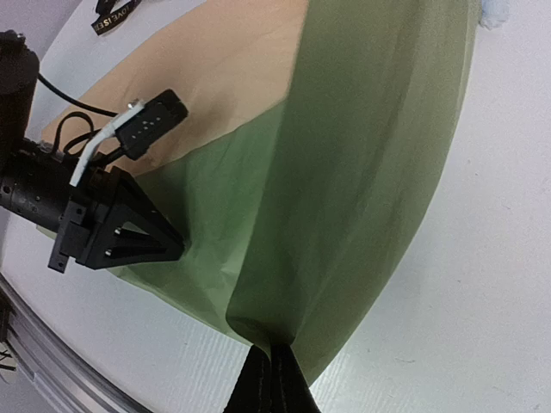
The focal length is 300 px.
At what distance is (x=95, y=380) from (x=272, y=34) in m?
0.43

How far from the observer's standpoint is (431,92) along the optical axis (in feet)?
0.75

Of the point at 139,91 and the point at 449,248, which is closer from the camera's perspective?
the point at 449,248

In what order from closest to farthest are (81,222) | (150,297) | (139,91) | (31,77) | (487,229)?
(31,77), (81,222), (487,229), (150,297), (139,91)

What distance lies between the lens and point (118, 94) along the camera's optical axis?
33.0 centimetres

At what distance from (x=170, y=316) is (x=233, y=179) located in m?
0.14

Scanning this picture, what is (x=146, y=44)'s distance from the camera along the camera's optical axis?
0.34m

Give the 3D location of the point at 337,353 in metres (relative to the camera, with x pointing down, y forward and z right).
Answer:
(0.114, 0.209, 0.053)

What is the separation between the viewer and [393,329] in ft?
0.67

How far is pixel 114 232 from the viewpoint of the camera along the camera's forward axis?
0.710ft

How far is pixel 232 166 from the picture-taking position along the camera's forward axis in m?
0.26

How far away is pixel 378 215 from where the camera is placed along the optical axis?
0.22 metres

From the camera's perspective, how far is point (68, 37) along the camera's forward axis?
42.5cm

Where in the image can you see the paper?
(344,172)

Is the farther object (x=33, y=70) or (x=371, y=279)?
(x=371, y=279)

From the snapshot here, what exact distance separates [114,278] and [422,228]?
0.958ft

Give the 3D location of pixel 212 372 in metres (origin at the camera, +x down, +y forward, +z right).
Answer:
(0.145, 0.229, -0.050)

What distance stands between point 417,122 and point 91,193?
0.26 m
